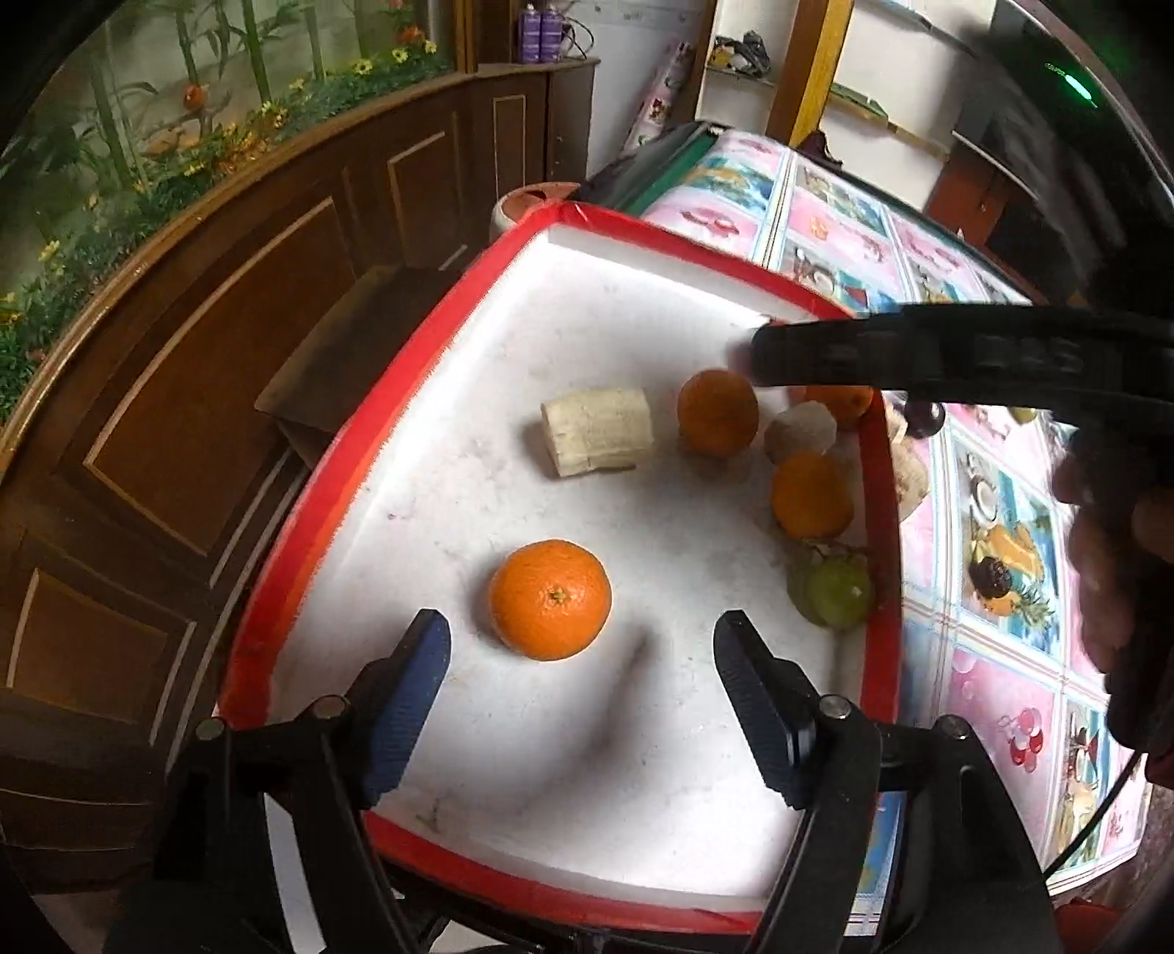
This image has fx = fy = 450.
Query: In relation to the tray near (596, 787), is the green round fruit near (837, 584) right or left in the image?
Result: right
Query: If the robot picked up the tray near (596, 787), which way would it have to carry it in the image to reach the green round fruit near (837, 584), down or up?
Result: up
Query: which direction does the green round fruit near (837, 584) need to be dragged to reach the orange near (552, 591), right or left?
Result: left
Query: If the tray near (596, 787) were slid to the orange near (552, 591), which way would it move in the image, down or up?
Result: up
Query: Does the orange near (552, 591) span more than 4.6 centimetres in width? (yes/no)
Result: no
